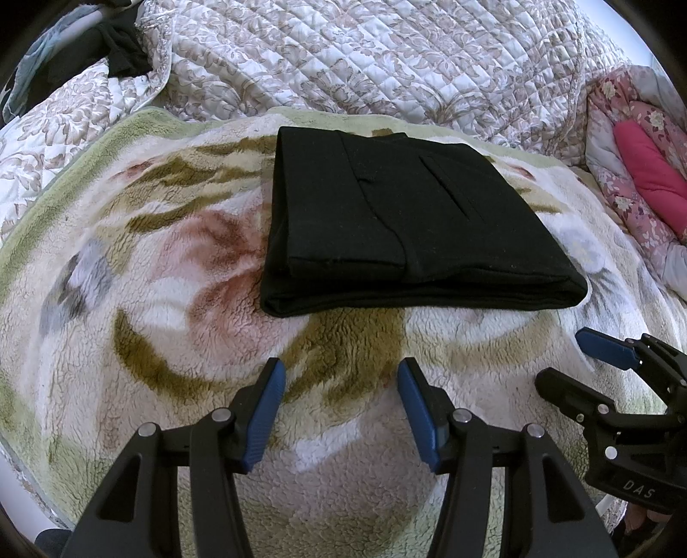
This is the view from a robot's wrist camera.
Query: Check whether the distance from the camera to point 159,216 exceeds 6 cm. Yes or no?
Result: Yes.
Query: For this image, determine the depth of point 437,322. Use centimetres.
Result: Somewhere near 13.0 cm.
Query: How far off is point 209,346 from whoever took this picture in centimetres?
Result: Close to 12.1 cm.
Query: depth from camera for point 356,307
Use centimetres.
Result: Estimated at 13.2 cm.
Query: From the camera, how far is point 506,302 in centimetres?
Result: Roughly 13.0 cm.
Query: Judging by depth only, is point 295,255 nearer to the viewer than point 210,305? Yes or no?
Result: Yes.
